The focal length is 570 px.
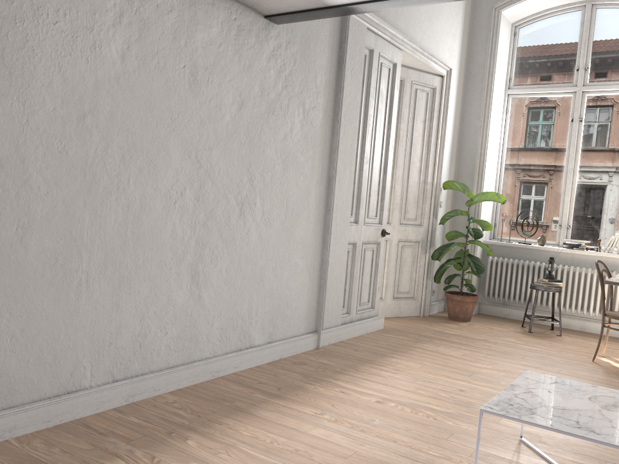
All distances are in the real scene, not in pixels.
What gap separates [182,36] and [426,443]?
8.72 feet

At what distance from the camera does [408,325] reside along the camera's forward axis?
6.13 meters

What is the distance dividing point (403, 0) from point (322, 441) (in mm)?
2526

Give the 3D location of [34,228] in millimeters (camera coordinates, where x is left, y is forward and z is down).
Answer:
(1297, 2703, -17)

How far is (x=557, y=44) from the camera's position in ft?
23.2

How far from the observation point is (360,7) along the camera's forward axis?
11.6 feet

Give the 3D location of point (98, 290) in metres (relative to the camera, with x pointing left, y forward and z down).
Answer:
(1.12, 3.02, 0.31)

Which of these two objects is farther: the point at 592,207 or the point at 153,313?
the point at 592,207

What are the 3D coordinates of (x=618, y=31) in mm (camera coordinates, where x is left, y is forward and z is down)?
(-3619, 6689, -2353)

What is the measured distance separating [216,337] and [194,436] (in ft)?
3.33

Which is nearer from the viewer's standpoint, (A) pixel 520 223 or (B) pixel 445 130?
(B) pixel 445 130

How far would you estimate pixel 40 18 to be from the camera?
2.64 metres

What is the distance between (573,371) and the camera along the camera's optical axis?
4.74m

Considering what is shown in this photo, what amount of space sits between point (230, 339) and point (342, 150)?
1.94 meters

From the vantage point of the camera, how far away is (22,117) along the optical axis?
261 centimetres

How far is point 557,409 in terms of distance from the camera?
8.24 feet

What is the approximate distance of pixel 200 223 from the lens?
3599 mm

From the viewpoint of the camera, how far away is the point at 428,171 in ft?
21.7

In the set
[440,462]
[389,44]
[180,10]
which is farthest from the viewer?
[389,44]

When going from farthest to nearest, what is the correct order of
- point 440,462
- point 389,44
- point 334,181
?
point 389,44
point 334,181
point 440,462

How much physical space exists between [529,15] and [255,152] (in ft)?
16.4

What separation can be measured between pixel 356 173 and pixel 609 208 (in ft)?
11.4

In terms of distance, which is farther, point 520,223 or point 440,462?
point 520,223
